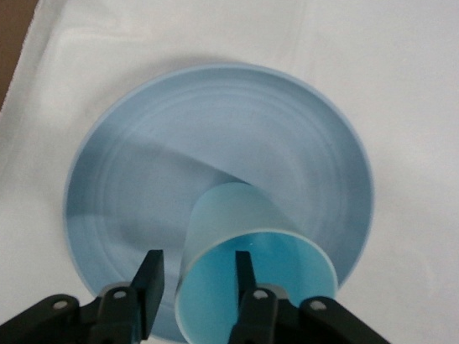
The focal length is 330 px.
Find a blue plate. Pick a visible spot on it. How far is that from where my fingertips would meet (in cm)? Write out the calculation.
Where the fingertips would meet: pixel (197, 281), depth ≈ 16.4 cm
Blue plate: pixel (201, 127), depth ≈ 20.3 cm
Ahead = object depth - fingertip depth = 20.3 - 16.4 = 3.9 cm
Right of the fingertips ≈ 0.0 cm
Down from the fingertips ≈ -8.2 cm
Distance = sqrt(ahead^2 + right^2 + down^2) = sqrt(3.9^2 + 0.0^2 + (-8.2)^2) = 9.1 cm
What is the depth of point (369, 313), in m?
0.269
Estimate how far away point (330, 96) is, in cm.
21.2
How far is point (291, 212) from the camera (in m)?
0.227
